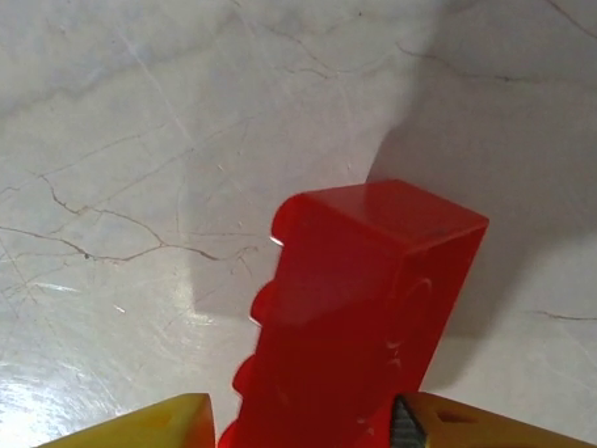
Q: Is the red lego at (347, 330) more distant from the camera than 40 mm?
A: yes
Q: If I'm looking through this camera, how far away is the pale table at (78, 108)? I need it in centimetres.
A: 9.9
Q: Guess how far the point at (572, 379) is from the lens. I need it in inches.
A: 4.4
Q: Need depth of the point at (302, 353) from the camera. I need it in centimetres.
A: 7.6
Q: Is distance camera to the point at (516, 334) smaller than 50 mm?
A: no
